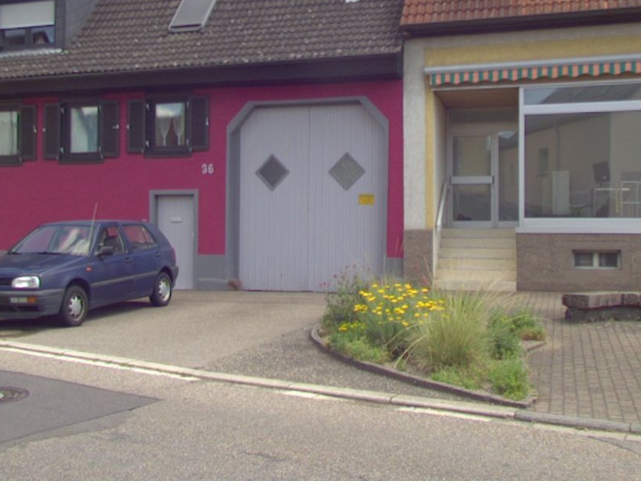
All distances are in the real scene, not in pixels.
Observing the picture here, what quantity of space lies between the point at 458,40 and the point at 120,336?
27.6ft

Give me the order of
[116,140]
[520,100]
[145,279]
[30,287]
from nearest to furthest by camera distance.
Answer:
[30,287] < [145,279] < [520,100] < [116,140]

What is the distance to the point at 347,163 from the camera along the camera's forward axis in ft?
50.4

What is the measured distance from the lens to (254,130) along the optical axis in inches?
625

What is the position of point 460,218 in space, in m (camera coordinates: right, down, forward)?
(2.92, -0.45, 16.79)

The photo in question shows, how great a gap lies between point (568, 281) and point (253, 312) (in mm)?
5625

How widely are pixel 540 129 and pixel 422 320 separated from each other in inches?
444

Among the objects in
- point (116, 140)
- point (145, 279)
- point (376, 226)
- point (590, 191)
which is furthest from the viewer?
point (590, 191)

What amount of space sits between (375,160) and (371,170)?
21cm

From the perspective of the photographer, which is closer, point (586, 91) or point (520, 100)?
point (520, 100)

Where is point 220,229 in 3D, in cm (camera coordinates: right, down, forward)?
(-204, -21, 1581)

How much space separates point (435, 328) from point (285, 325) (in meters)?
3.58

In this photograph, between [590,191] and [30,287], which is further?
[590,191]

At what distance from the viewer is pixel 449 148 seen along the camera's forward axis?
16769 mm

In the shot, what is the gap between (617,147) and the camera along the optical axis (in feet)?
58.1

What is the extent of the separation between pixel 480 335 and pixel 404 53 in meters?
8.52

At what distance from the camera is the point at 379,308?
27.3 feet

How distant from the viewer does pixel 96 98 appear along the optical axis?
1655 cm

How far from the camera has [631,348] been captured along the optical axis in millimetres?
8479

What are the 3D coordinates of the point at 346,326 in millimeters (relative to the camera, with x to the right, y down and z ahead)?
(312, 1035, 9860)

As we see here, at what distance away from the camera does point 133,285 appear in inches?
467

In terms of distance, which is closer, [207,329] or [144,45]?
[207,329]

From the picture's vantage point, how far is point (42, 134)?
16930 millimetres
